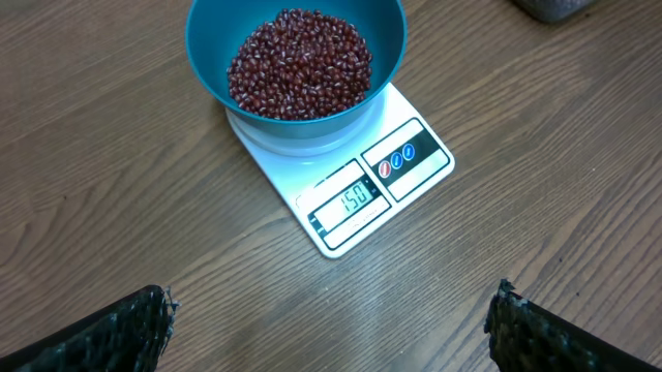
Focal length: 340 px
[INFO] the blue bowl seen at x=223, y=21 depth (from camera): 28.7 centimetres.
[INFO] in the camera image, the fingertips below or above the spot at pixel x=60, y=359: Above.
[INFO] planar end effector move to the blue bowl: Left by 9.4 centimetres / up by 7.4 centimetres.
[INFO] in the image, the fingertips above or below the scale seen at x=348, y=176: Below.
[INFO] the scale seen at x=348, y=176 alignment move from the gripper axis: Right by 1.4 centimetres / down by 5.2 centimetres.
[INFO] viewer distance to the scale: 30.3 centimetres.
